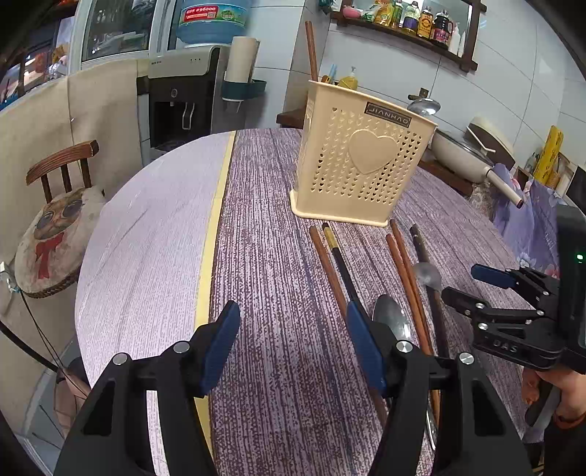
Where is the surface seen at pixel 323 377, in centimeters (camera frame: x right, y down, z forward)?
(2.0, 9.1, 13.5)

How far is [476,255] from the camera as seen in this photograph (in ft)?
0.94

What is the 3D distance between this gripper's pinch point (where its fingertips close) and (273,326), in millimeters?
41

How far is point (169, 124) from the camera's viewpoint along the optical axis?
67.3 centimetres

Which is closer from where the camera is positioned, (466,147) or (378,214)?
(378,214)

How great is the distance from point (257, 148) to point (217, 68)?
412 millimetres

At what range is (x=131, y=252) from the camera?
17.7 centimetres

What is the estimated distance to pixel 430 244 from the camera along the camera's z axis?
0.28 meters

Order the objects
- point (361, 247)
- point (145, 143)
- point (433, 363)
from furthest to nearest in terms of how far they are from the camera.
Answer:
point (145, 143)
point (361, 247)
point (433, 363)

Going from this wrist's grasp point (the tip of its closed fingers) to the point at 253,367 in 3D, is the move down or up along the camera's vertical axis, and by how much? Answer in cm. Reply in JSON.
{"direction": "down", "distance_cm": 4.7}

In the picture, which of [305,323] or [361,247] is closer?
[305,323]

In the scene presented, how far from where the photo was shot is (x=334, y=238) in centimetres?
24.7

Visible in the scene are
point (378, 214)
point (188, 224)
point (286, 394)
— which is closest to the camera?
point (286, 394)

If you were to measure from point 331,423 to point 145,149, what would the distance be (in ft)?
3.38

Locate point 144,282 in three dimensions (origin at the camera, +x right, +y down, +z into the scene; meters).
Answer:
(-0.127, 0.031, 0.160)

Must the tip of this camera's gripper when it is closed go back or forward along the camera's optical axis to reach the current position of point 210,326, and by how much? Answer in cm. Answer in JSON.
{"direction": "back", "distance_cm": 3.8}

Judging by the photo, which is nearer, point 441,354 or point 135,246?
point 441,354

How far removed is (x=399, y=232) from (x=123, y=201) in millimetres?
372

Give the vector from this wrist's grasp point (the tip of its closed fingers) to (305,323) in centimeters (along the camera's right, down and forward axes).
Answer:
(0.9, 2.5, 3.4)

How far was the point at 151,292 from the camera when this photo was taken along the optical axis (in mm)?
155

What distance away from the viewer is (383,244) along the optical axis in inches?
10.04

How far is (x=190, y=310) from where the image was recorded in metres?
0.15

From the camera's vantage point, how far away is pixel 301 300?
0.594 ft

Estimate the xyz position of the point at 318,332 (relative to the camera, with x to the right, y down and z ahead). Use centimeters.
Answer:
(1.9, 6.6, 16.1)

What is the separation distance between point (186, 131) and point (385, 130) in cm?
74.2

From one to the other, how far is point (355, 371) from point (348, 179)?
0.617ft

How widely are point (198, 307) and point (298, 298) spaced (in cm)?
8.1
